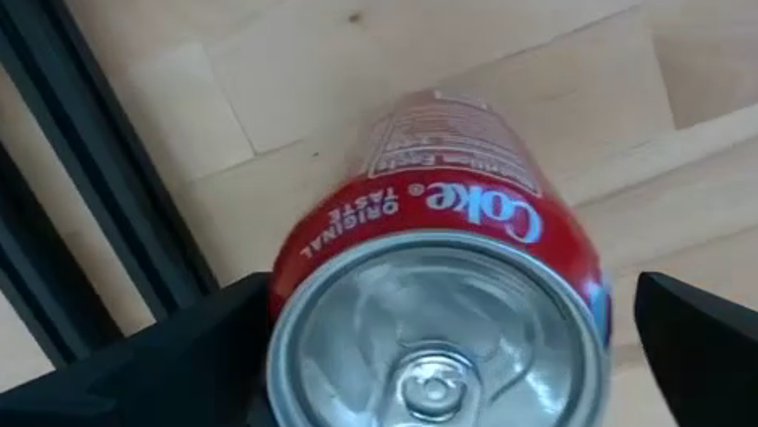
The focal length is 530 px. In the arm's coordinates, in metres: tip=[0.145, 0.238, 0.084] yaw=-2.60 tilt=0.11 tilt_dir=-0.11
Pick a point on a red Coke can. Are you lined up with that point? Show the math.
Red Coke can: at (435, 343)
Where the gripper would land: (448, 294)
Offset right in the picture ≈ -0.003 m
Offset up in the picture ≈ 0.005 m (measured in the arm's xy plane; from this camera angle, the point appears below the landing spot)
Picture right, in the arm's axes = (cos(yaw), sin(yaw)) = (cos(-2.60), sin(-2.60)) = (-0.857, -0.516)
Picture up, in the arm's axes = (-sin(yaw), cos(yaw)) = (0.516, -0.857)
Move = offset right × picture right + offset up × picture up = -0.003 × (-0.857, -0.516) + 0.005 × (0.516, -0.857) = (0.005, -0.003) m
Target = tip + move = (0.145, 0.238) + (0.005, -0.003) = (0.150, 0.235) m
Length of the move = √(0.005² + (-0.003)²) = 0.006 m
Lined up (within 0.02 m)? 0.006 < 0.02, so yes
